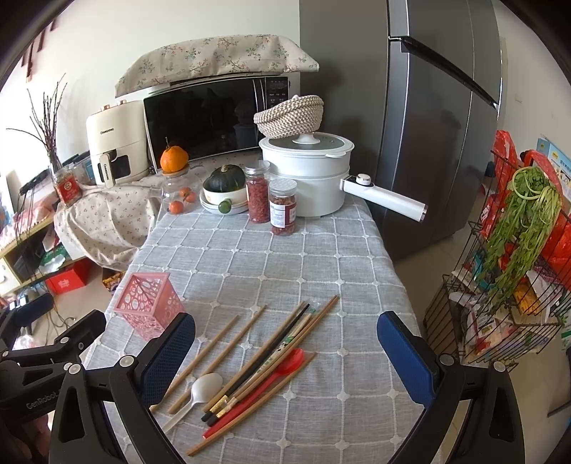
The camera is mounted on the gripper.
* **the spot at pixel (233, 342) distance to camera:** 30cm
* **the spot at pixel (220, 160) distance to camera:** 64cm
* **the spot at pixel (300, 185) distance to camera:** 47cm
